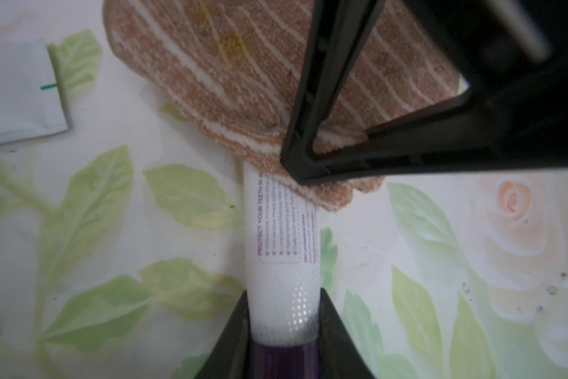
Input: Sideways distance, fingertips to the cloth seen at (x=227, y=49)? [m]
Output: left by 0.028 m
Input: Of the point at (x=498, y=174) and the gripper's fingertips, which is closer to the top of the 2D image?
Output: the point at (x=498, y=174)
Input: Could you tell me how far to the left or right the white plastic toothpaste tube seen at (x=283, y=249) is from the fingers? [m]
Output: left by 0.002 m
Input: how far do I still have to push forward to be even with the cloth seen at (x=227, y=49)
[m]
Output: 0.054 m
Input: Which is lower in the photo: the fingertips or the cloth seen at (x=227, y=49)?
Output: the fingertips
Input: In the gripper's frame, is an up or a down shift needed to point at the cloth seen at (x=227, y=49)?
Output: up
